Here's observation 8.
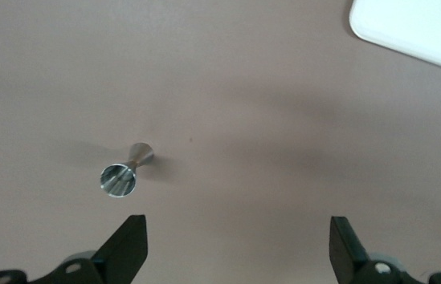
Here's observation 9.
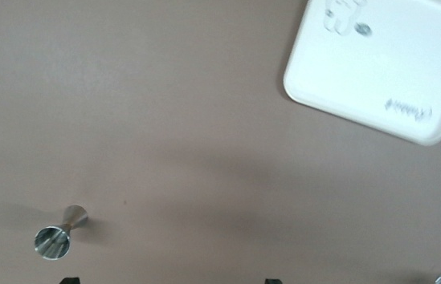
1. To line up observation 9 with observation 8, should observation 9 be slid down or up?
Up
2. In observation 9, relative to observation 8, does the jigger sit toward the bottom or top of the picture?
Bottom
